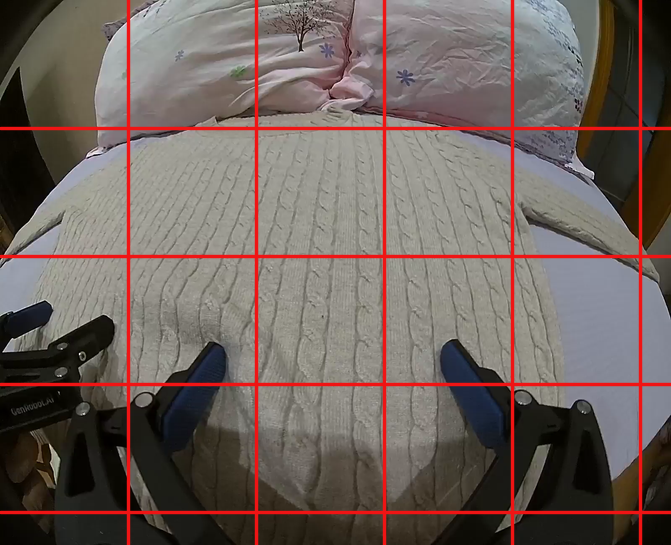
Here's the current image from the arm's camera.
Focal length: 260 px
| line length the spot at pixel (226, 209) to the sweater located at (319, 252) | 8cm |
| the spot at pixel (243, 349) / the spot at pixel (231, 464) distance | 6cm |
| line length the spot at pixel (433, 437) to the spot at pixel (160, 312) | 15cm |
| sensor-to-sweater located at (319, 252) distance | 15cm |
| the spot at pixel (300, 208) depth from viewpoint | 18cm |
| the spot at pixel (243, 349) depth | 11cm |
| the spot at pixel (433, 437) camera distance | 9cm |
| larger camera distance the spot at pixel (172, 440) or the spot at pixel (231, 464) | the spot at pixel (231, 464) |
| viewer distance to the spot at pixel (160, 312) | 12cm |
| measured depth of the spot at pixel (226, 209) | 18cm |
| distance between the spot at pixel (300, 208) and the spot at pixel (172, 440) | 16cm |
